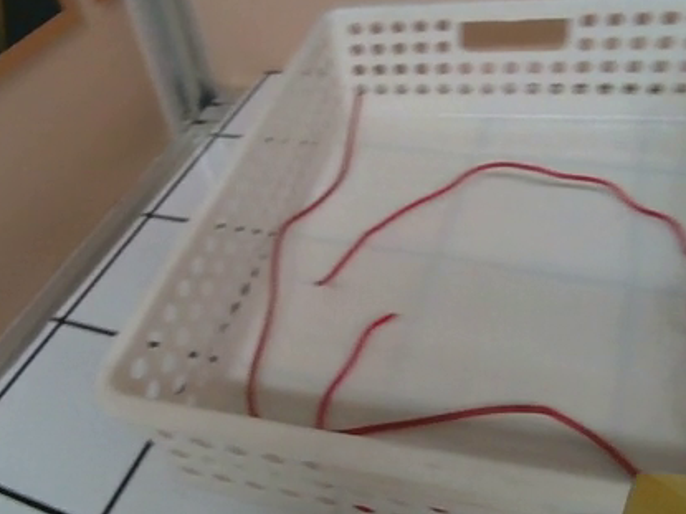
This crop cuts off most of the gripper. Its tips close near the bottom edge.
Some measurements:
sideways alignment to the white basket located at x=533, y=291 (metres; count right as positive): +0.122
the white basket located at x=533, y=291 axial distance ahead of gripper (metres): 0.227
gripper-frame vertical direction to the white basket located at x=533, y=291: down
